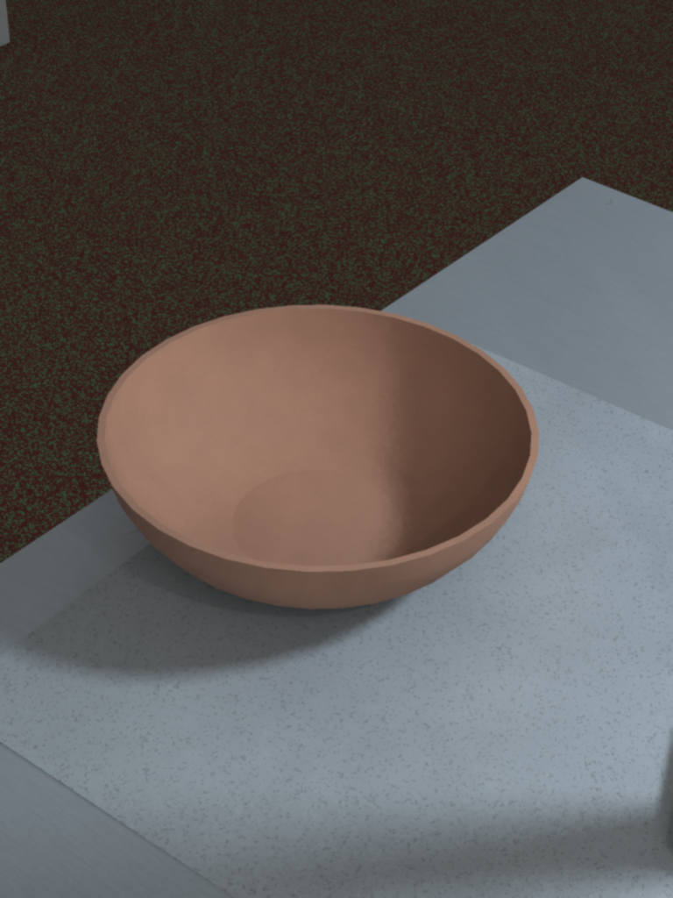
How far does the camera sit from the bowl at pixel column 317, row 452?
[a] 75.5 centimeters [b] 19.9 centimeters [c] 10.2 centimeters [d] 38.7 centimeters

a

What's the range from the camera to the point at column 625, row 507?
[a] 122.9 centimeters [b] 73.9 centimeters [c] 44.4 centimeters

b

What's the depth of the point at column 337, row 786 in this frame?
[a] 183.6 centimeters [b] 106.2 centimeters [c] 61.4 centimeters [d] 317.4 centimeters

c

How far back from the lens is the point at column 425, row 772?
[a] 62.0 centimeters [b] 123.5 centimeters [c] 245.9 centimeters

a

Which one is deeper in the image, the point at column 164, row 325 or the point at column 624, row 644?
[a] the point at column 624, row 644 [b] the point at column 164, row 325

b

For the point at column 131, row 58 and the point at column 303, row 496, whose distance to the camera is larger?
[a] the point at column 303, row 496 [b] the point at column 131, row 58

b

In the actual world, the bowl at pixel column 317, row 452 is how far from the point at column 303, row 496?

2.9 centimeters

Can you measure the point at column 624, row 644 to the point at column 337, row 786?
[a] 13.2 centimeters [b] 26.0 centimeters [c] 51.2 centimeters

a

